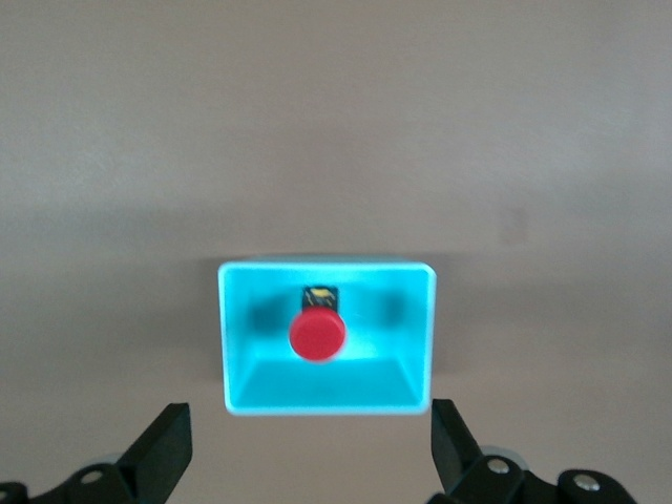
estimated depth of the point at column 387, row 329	0.351 m
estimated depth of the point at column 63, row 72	0.301 m
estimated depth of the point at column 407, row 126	0.317 m
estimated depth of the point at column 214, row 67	0.304 m
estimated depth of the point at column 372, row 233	0.333 m
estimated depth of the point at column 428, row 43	0.305 m
